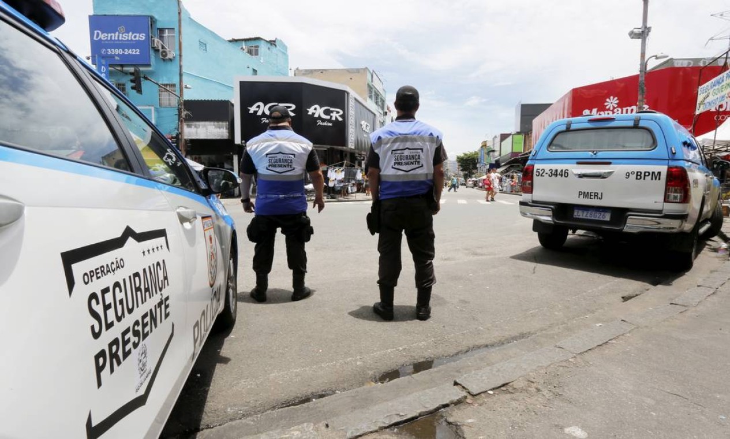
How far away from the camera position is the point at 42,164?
42.7 inches

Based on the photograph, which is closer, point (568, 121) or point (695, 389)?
point (695, 389)

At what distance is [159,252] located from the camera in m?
1.62

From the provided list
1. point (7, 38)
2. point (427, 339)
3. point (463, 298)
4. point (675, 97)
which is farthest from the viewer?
point (675, 97)

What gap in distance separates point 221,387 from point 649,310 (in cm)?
380

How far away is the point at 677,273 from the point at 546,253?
1.64m

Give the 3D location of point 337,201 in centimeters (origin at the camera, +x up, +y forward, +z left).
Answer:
(84, 2031, 126)

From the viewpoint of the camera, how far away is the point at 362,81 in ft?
163

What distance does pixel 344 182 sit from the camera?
22.8 meters

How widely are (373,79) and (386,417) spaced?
5360 centimetres

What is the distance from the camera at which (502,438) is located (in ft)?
7.02

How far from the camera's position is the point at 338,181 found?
875 inches

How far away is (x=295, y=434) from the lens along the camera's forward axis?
6.94 ft

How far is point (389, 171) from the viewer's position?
12.0ft

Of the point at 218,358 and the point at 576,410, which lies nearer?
the point at 576,410

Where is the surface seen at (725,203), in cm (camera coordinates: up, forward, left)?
(58, 1549, -1278)

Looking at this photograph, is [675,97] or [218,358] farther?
[675,97]

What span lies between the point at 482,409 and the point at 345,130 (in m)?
24.1

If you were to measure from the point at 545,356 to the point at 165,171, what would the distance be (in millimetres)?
2682

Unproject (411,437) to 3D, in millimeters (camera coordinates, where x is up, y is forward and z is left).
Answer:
(-1077, 2160, -231)

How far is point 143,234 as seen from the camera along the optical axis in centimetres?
151

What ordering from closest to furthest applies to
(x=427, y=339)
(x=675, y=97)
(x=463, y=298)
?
(x=427, y=339), (x=463, y=298), (x=675, y=97)

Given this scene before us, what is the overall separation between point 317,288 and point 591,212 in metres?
3.70
